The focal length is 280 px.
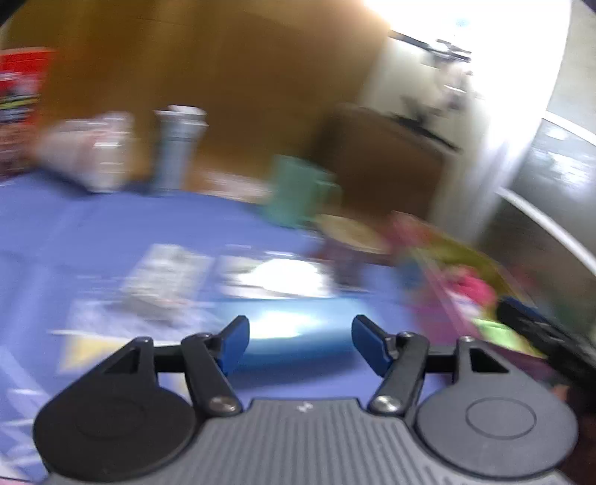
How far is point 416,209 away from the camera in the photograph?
641mm

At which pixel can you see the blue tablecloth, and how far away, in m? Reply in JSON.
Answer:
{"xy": [93, 231], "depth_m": 0.236}

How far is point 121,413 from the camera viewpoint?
47mm

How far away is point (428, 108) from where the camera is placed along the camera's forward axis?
1.708 feet

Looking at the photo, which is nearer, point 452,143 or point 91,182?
point 91,182

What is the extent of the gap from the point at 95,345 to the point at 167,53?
44.4 centimetres

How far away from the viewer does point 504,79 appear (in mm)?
519

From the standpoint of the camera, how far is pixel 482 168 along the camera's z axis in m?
0.654

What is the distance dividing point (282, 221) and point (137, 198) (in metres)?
0.232

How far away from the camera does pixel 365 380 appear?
0.225 metres

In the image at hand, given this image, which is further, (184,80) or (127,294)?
(184,80)

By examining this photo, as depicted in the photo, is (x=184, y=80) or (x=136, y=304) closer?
(x=136, y=304)

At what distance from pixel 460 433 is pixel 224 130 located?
1.674 ft

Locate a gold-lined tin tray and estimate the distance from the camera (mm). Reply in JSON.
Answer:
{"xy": [457, 253], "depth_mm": 549}

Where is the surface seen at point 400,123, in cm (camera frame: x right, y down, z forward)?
(20.7, -28.5, 53.2)

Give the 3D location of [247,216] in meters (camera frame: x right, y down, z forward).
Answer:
(-0.089, -0.058, 0.412)

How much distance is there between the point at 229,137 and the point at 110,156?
0.742 ft

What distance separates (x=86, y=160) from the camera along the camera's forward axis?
266 millimetres

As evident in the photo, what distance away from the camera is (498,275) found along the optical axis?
0.529m
